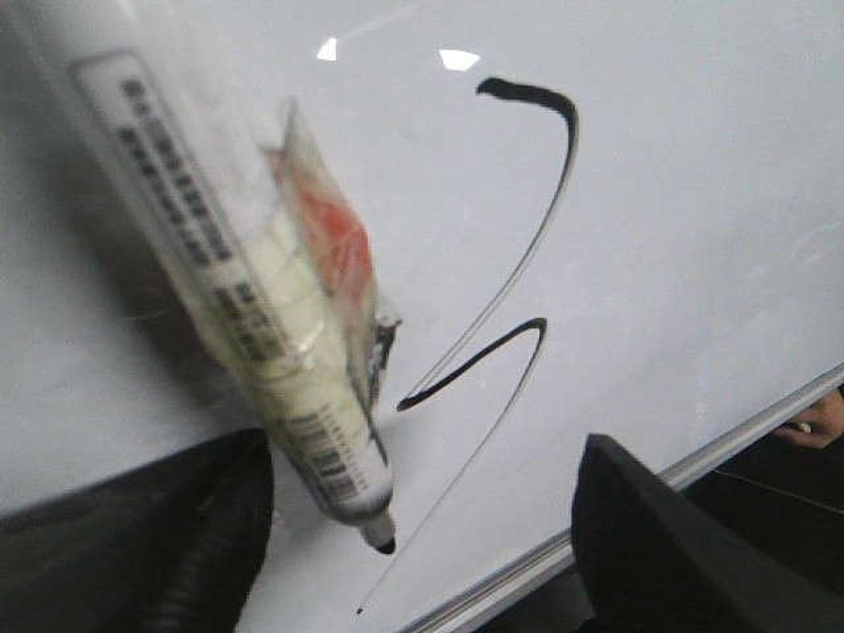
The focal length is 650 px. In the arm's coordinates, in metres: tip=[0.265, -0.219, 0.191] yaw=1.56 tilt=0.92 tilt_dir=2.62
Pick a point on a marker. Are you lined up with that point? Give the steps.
Marker: pixel (162, 125)
Spot straight below the gripper: (274, 501)
Offset right in the image ~ -0.057 m
Offset up in the image ~ 0.031 m
Image right, in the arm's axes = (cos(yaw), sin(yaw)) = (cos(1.56), sin(1.56)) = (0.011, 1.000)
Image up, in the arm's axes = (-sin(yaw), cos(yaw)) = (-1.000, 0.011)
Move = offset right * image right + offset up * image up = -0.057 * (0.011, 1.000) + 0.031 * (-1.000, 0.011) = (-0.032, -0.057) m
New position = tip + move = (0.265, -0.219) + (-0.032, -0.057) = (0.233, -0.276) m
Distance to move = sqrt((-0.032)**2 + (-0.057)**2) = 0.065 m
Lined up (within 0.02 m)? 0.065 >= 0.02, so no
